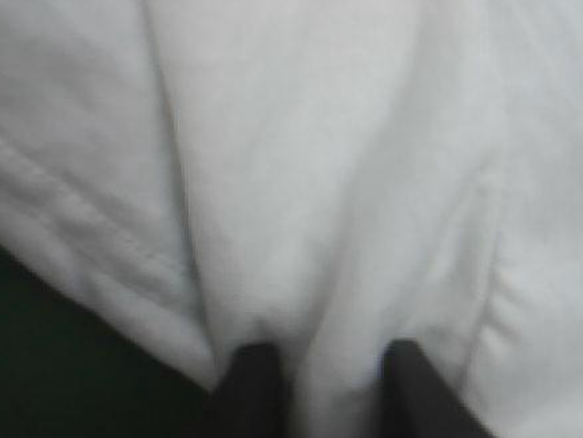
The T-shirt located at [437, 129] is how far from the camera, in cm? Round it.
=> 11 cm.
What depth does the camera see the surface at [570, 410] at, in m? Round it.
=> 0.12 m or so.
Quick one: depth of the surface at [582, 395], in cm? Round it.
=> Roughly 12 cm.
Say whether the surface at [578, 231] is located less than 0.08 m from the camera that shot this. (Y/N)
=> N
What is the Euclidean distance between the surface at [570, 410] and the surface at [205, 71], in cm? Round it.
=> Somewhere around 9 cm.
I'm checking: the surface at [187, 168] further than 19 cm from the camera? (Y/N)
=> N
